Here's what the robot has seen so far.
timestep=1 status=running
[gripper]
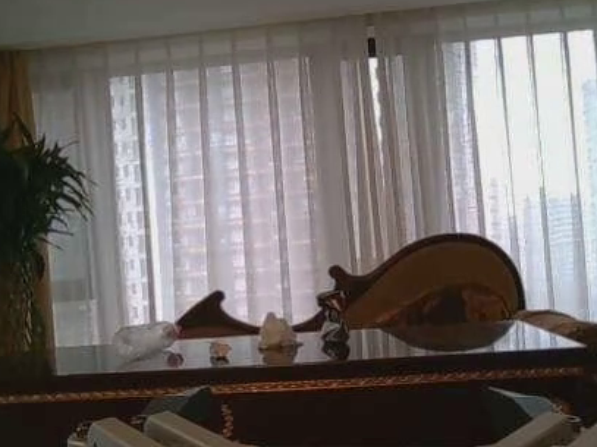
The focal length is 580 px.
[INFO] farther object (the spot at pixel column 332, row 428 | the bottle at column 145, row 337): bottle at column 145, row 337
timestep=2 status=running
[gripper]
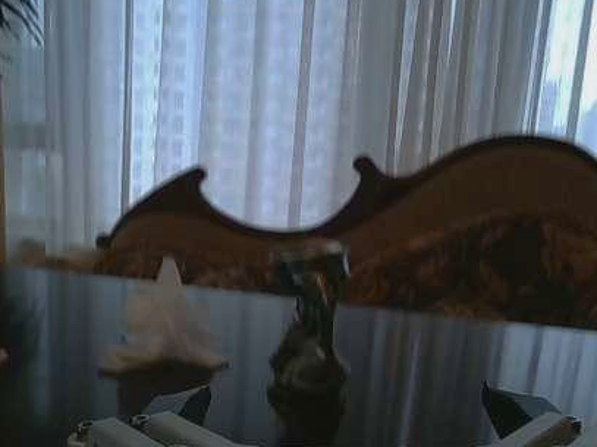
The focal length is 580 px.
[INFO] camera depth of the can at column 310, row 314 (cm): 36
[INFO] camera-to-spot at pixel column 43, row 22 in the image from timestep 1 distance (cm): 292
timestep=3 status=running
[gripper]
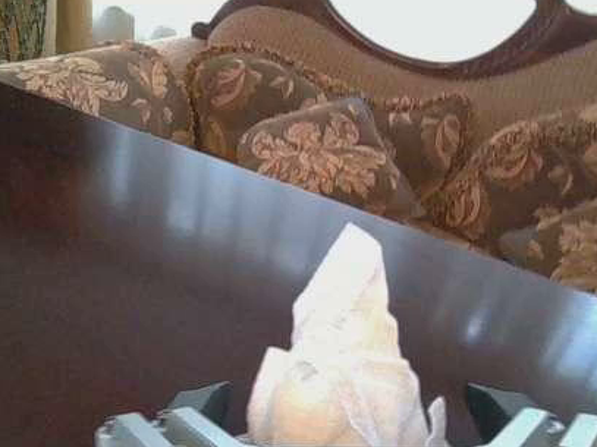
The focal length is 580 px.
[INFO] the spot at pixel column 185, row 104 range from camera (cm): 143
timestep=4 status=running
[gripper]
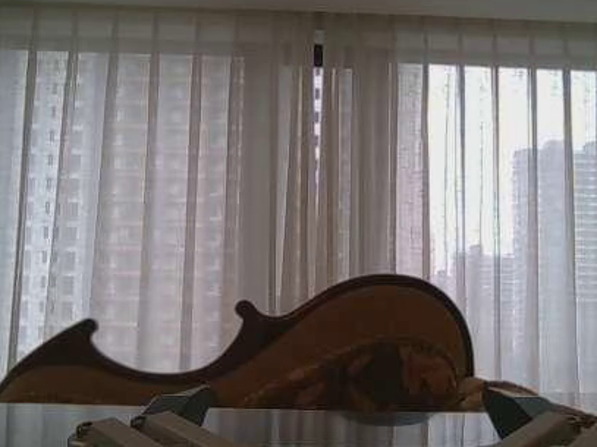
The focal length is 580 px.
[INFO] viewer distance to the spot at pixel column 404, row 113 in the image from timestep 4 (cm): 276
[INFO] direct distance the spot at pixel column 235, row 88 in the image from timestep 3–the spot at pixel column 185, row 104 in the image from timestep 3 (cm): 13
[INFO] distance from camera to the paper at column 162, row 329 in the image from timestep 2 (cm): 41
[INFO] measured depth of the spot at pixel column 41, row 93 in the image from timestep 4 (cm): 274
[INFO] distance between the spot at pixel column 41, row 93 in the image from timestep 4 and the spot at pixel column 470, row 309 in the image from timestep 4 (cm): 222
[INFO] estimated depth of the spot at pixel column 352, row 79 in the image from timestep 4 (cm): 279
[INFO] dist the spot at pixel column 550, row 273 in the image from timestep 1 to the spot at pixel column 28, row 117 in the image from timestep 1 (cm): 299
